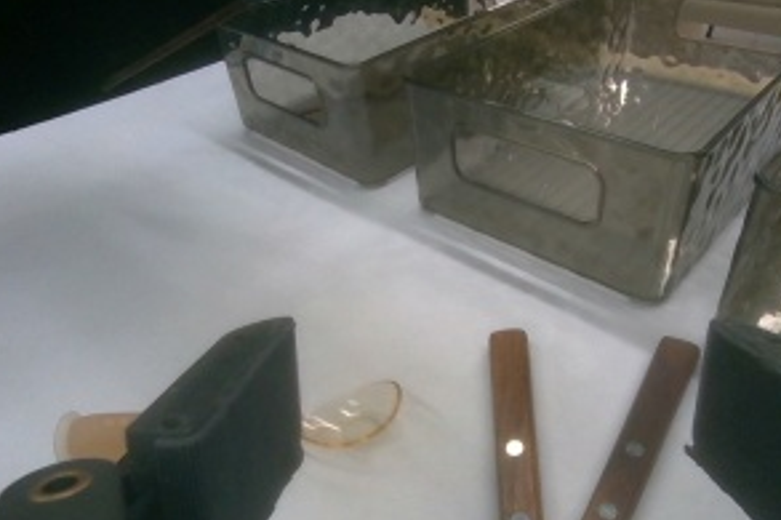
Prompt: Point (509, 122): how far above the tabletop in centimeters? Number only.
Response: 7.1

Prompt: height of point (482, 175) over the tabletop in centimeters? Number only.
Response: 3.8

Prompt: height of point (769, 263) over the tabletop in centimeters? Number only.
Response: 4.8

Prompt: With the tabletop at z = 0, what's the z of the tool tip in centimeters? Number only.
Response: 10.4

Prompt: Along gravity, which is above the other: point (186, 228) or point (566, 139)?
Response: point (566, 139)

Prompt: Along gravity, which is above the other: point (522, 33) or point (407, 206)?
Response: point (522, 33)

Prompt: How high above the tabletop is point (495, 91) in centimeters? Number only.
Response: 4.3

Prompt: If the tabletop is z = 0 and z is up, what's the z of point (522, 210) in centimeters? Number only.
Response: 2.7

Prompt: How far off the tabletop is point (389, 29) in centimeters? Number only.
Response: 2.8

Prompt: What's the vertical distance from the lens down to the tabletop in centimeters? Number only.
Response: 18.5

